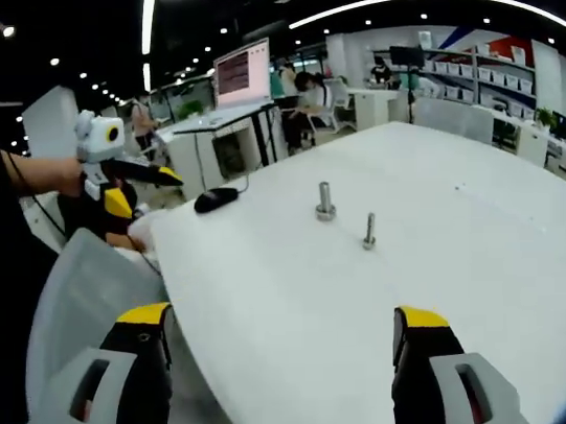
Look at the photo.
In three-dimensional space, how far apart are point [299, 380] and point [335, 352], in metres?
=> About 0.047m.
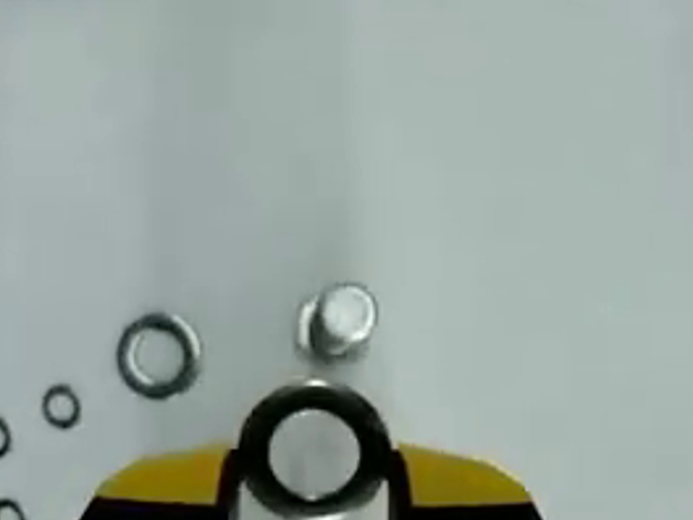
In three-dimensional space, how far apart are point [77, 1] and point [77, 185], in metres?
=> About 0.106m.
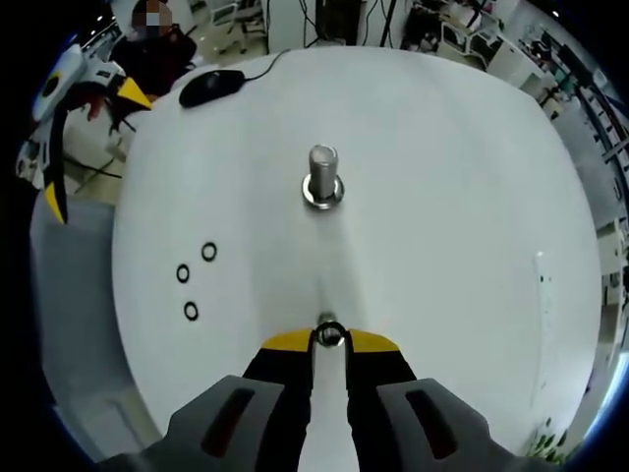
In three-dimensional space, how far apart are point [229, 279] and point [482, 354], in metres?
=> About 0.274m.
